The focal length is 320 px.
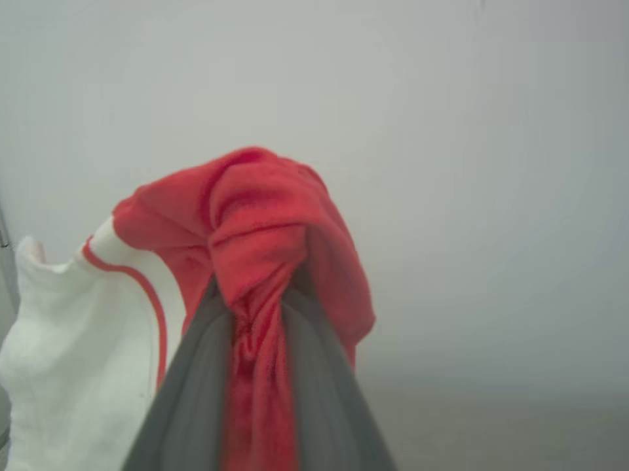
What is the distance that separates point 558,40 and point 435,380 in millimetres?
565

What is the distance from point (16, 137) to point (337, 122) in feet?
1.82

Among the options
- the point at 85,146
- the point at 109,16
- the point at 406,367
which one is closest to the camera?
the point at 109,16

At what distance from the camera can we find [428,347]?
596mm

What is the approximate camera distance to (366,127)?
47.7cm

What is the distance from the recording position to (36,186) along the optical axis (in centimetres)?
51.5

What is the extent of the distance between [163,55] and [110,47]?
0.09 m

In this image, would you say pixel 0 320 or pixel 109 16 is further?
pixel 0 320

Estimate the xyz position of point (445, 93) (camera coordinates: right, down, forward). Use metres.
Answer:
(0.181, -0.199, 0.462)

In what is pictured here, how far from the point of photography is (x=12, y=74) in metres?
0.45

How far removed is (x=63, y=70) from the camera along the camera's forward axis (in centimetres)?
45.1

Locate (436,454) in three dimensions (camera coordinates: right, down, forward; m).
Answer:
(0.132, 0.241, 0.367)

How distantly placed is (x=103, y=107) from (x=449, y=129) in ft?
1.75

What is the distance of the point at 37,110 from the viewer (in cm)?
47.0

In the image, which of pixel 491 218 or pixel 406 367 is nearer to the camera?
pixel 491 218

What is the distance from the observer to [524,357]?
598 mm

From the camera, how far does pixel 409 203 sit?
51.2 centimetres

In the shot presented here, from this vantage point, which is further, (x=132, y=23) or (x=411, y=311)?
(x=411, y=311)

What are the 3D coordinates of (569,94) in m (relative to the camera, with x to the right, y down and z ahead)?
(0.348, -0.194, 0.460)

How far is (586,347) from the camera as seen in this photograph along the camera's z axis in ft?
1.93

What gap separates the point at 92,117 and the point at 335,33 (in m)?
0.40

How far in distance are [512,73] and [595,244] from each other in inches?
11.62

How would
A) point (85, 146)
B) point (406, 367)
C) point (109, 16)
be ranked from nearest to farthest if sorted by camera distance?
point (109, 16) < point (85, 146) < point (406, 367)
